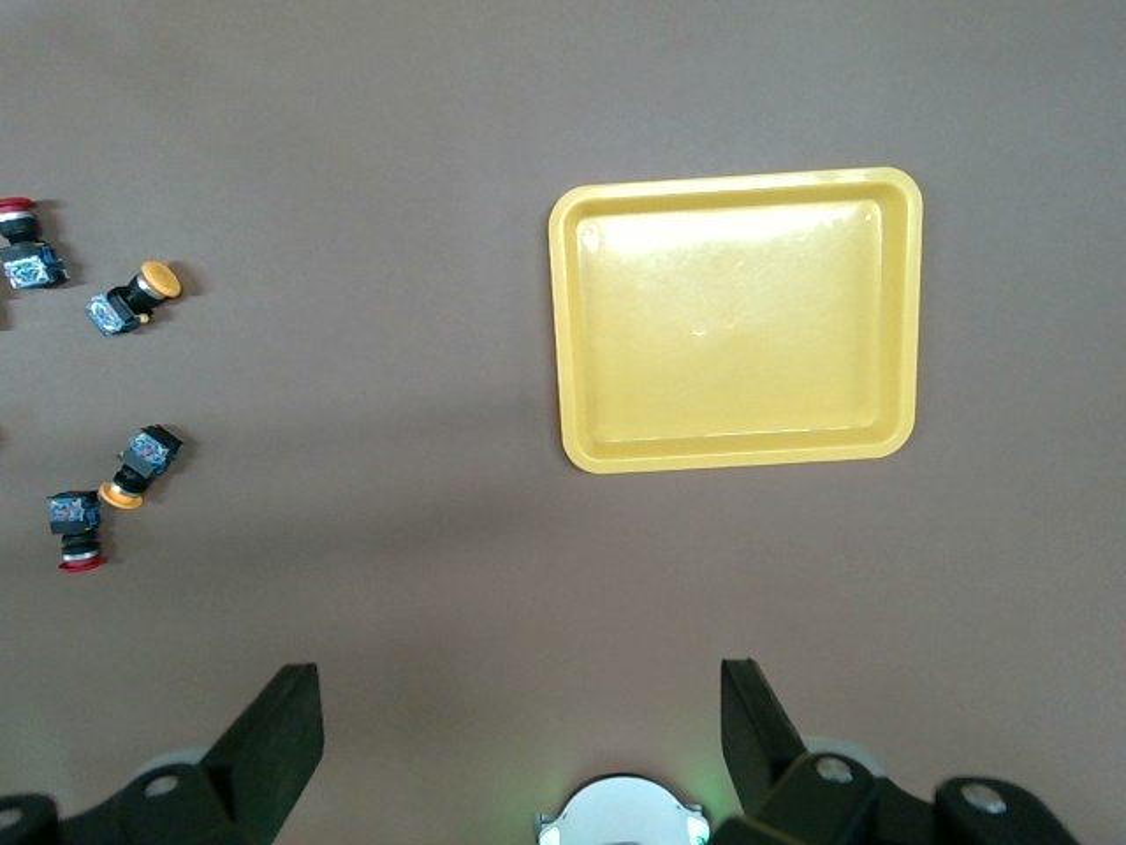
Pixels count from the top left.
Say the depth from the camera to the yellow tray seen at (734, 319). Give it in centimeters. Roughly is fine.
65 centimeters

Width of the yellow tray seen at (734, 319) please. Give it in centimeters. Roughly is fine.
33 centimeters

